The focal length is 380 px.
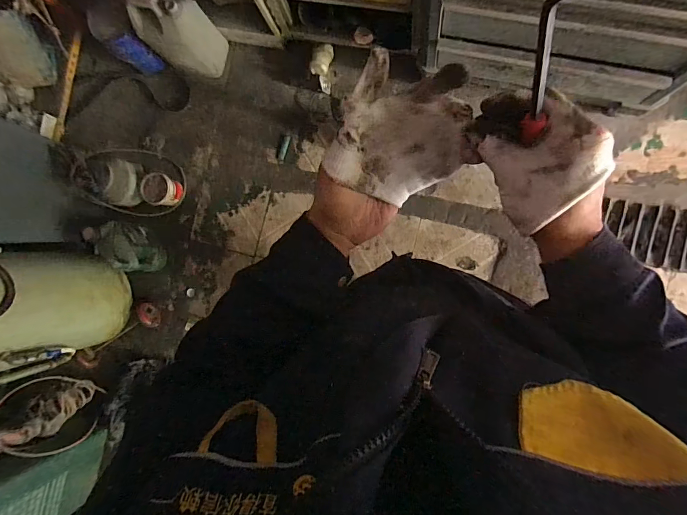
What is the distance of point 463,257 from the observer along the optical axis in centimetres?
147.5

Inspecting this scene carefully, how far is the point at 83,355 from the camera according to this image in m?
1.579

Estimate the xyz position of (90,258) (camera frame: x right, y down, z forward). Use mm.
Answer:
(-965, 2, 1440)

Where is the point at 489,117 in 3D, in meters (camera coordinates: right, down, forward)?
(0.120, -0.117, 0.320)

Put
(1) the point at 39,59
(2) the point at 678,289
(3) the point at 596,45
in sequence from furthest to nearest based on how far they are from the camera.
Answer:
(1) the point at 39,59 > (2) the point at 678,289 > (3) the point at 596,45

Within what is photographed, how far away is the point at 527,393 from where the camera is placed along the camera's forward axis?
230mm

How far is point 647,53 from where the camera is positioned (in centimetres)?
95.9

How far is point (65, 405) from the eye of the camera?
1.585 metres

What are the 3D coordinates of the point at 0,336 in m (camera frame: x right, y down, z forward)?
(-1.012, 0.230, 1.112)

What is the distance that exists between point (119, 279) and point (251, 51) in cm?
107.2

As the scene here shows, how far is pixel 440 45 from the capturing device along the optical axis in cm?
113.3

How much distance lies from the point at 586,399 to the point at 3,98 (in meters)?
2.123

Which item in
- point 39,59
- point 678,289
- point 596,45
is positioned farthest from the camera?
point 39,59

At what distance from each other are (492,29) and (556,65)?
23.6 cm

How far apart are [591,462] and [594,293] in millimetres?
155

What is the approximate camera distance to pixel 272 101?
5.255 feet

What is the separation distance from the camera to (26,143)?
3.976 ft

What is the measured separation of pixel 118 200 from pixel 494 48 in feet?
4.674

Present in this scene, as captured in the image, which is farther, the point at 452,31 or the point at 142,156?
the point at 142,156

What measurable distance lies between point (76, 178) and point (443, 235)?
1.374m

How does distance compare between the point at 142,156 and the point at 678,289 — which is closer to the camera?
the point at 678,289

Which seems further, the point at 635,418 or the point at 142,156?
the point at 142,156

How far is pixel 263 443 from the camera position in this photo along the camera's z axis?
0.773ft
